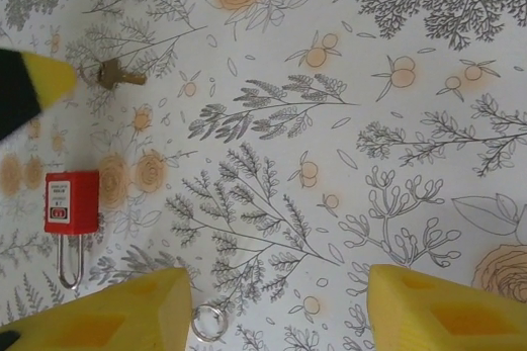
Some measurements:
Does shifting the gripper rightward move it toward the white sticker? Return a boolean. false
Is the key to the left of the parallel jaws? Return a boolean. true
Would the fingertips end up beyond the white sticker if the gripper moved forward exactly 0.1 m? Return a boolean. false
